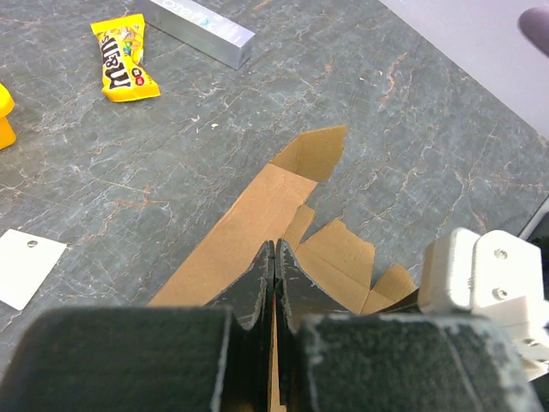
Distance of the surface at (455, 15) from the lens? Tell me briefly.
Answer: The range from the camera to the surface at (455, 15) is 62.8 cm.
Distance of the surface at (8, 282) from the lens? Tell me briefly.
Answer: The range from the camera to the surface at (8, 282) is 27.9 cm.
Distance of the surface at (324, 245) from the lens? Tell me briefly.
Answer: The range from the camera to the surface at (324, 245) is 36.7 cm.
